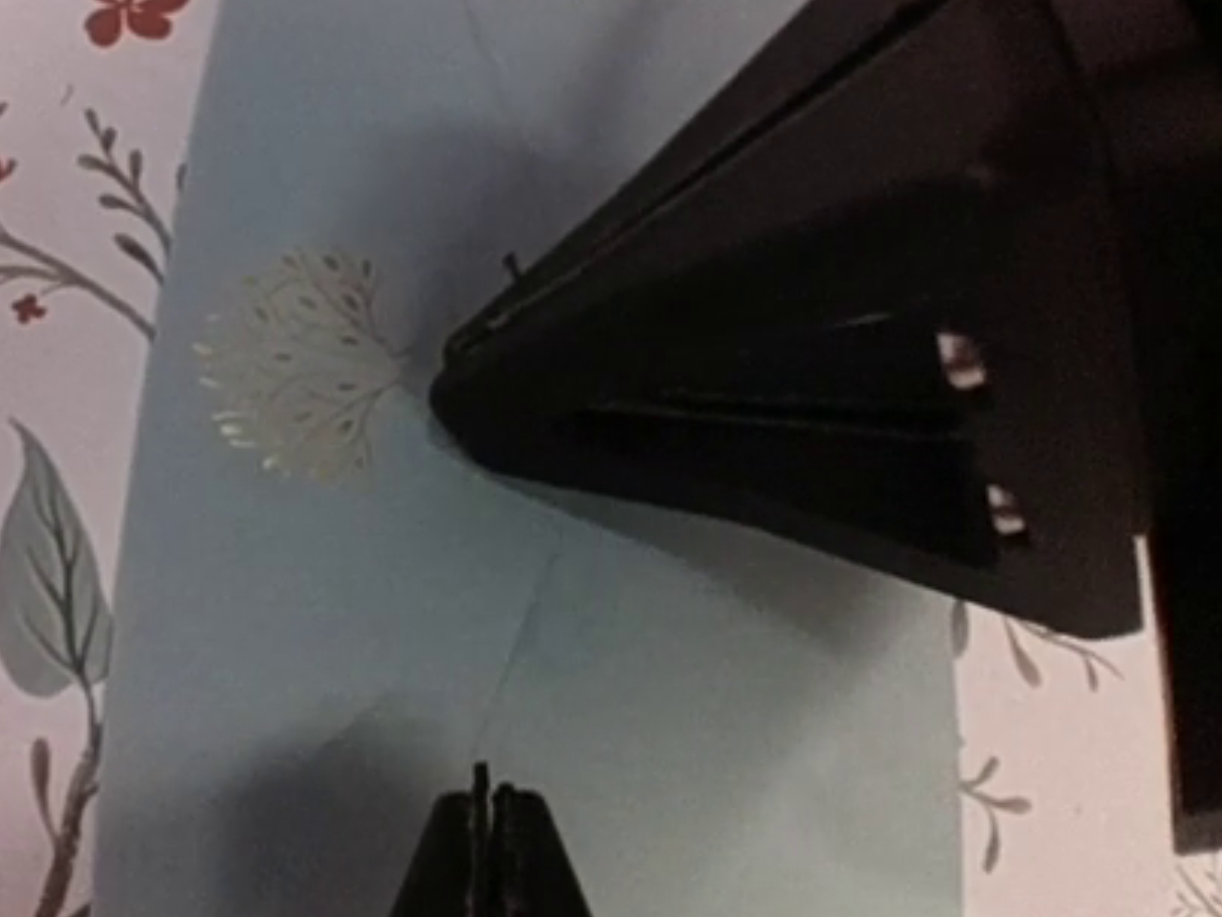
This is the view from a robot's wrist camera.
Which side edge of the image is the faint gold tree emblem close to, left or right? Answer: Left.
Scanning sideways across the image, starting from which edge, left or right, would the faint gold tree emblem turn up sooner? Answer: Left.
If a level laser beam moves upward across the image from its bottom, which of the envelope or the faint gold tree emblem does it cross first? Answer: The faint gold tree emblem.
